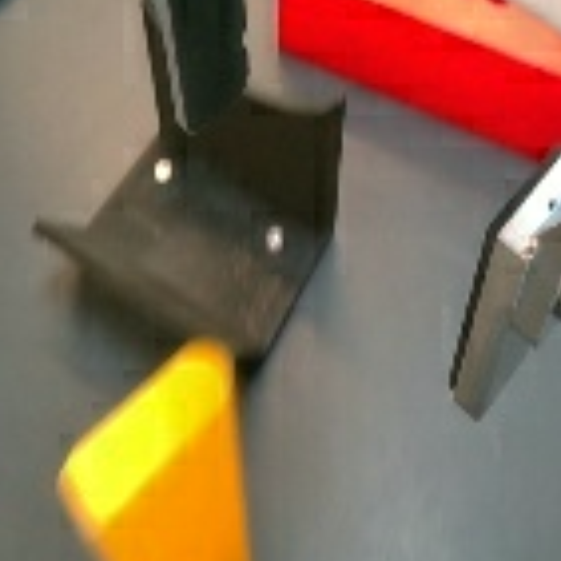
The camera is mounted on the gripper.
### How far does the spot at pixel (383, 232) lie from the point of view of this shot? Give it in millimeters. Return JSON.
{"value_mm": 361}

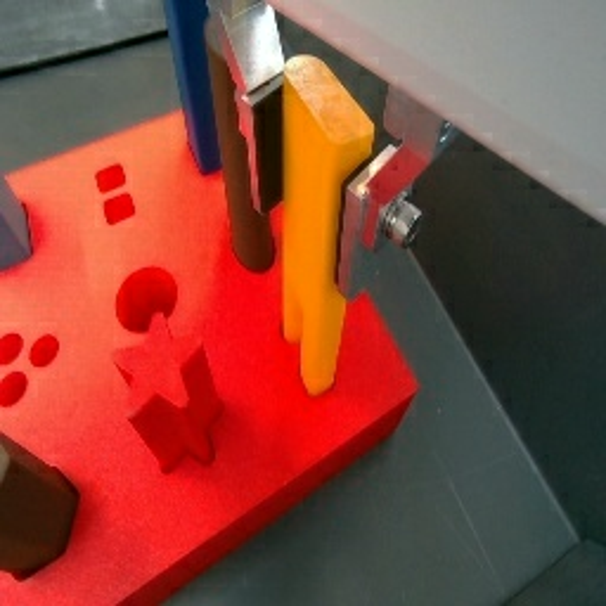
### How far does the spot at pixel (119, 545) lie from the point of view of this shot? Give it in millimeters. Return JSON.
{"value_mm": 164}

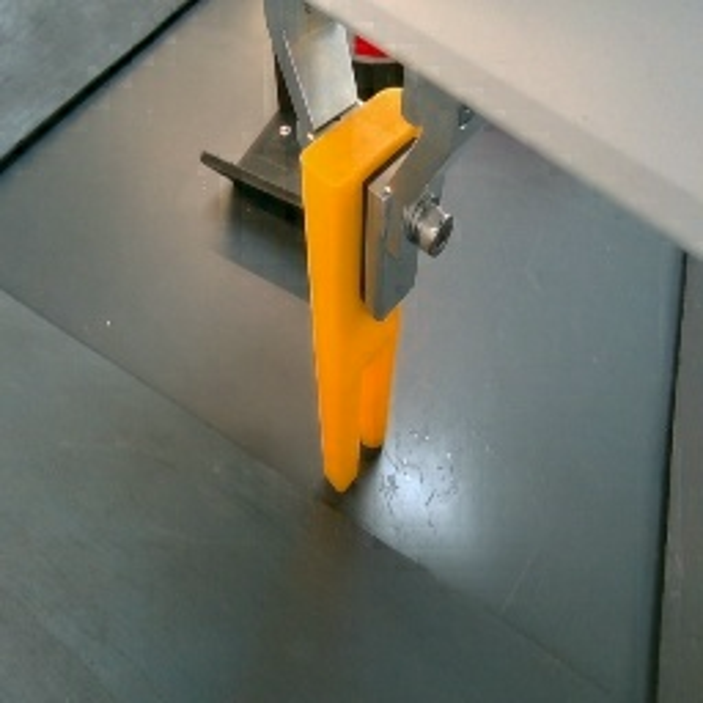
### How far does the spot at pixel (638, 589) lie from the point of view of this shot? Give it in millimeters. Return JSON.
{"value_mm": 214}

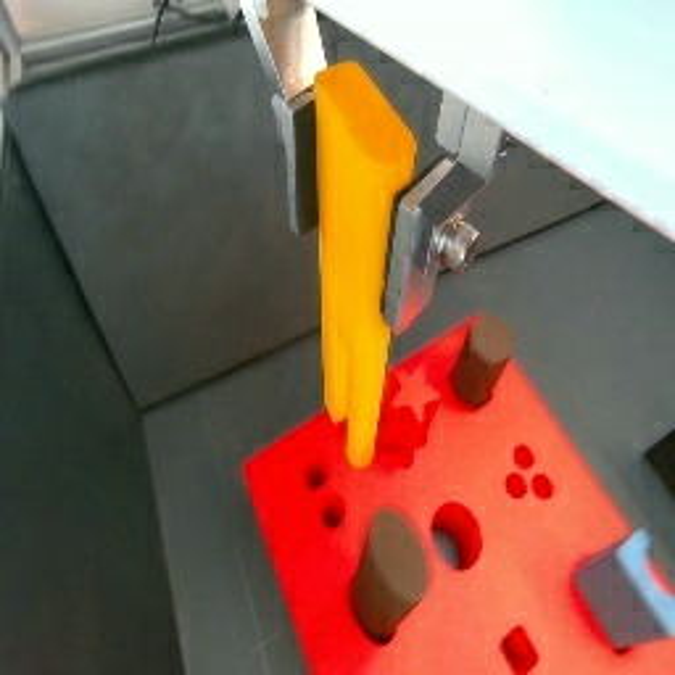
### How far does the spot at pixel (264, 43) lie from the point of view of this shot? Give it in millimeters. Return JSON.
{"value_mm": 117}

